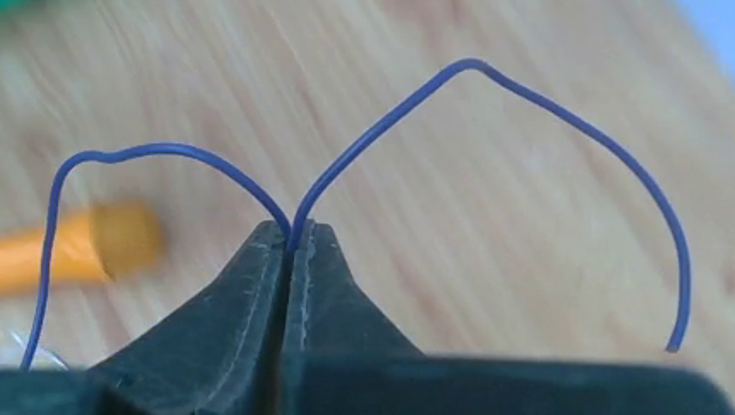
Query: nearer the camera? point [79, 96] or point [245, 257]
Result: point [245, 257]
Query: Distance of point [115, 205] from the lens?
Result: 42.3 centimeters
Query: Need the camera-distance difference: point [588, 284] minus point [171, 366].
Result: 39.4 centimeters
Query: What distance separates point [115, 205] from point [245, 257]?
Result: 33.0 centimeters
